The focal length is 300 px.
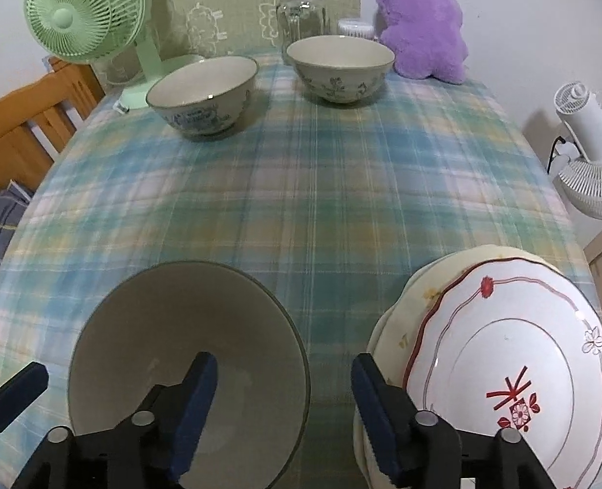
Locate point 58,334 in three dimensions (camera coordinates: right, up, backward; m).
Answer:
(-0.218, -0.073, -0.196)

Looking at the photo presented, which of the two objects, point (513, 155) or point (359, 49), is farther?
point (359, 49)

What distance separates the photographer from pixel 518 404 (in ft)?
0.43

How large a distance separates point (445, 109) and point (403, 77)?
0.318 ft

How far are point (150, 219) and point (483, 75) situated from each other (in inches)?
26.09

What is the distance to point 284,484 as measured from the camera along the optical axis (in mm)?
138

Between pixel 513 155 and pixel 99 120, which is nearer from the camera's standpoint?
pixel 513 155

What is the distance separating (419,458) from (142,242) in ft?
0.85

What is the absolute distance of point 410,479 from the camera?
0.06m

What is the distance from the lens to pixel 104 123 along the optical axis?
38.8 cm

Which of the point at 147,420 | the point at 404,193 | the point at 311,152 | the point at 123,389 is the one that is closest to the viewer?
the point at 147,420

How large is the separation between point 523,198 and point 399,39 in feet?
0.94

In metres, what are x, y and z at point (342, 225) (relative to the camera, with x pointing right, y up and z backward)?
(0.033, 0.016, -0.241)

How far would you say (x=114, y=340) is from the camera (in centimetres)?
13.4

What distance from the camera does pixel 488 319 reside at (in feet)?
0.52

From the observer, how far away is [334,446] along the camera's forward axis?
0.15 meters

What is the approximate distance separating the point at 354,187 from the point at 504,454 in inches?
9.31

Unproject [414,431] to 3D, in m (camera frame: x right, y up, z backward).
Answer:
(0.032, -0.050, -0.067)

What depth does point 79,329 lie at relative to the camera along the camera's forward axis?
0.20 meters

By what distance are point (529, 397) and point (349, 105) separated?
1.147 ft

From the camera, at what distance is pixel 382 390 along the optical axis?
0.09 m

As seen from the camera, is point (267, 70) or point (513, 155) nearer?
point (513, 155)

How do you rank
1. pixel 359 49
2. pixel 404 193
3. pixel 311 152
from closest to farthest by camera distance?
pixel 404 193 < pixel 311 152 < pixel 359 49
